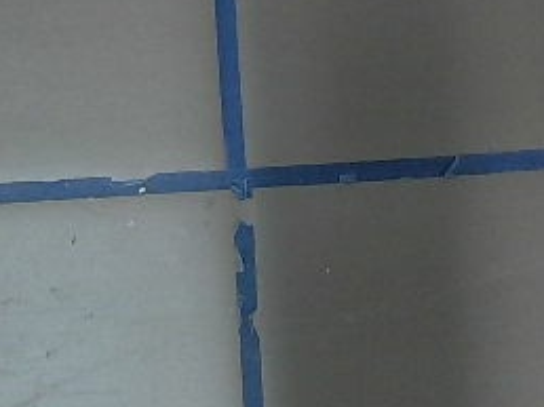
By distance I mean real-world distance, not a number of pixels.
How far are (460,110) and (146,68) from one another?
0.153 m

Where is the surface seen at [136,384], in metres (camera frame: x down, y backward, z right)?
(0.092, -0.493, -0.069)

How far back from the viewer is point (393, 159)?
487mm

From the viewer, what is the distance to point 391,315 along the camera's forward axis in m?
0.496

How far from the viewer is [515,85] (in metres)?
0.485

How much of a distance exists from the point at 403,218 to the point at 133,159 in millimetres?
136

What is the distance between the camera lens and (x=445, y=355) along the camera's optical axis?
0.500 metres

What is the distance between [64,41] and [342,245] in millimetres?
170

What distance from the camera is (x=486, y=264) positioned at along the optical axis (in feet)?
1.625

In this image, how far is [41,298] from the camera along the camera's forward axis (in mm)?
485

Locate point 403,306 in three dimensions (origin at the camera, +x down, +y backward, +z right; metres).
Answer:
(0.051, -0.496, 0.065)

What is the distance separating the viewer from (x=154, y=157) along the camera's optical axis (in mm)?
480

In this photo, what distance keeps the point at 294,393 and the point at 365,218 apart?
0.096 m

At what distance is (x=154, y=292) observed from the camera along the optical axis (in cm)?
48.8

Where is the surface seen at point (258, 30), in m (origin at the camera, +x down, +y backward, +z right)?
(-0.084, -0.475, -0.007)

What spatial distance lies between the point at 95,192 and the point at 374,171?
13.7cm

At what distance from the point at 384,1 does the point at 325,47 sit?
3.5cm

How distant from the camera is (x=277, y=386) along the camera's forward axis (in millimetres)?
497
